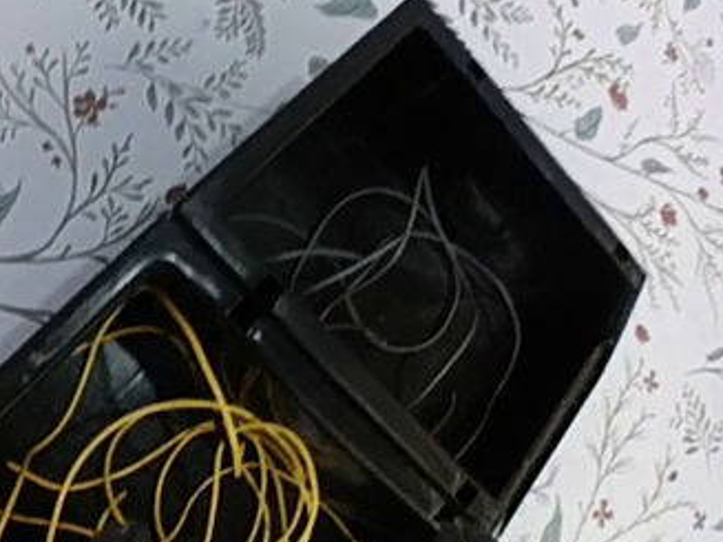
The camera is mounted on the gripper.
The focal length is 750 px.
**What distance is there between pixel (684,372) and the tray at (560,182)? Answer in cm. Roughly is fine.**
20

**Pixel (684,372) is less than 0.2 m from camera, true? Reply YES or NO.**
NO

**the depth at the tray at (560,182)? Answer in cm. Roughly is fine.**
26

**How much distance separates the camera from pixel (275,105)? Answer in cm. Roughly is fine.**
30

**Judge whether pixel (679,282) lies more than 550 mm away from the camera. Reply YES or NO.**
NO

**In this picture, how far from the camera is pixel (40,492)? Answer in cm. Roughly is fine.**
23

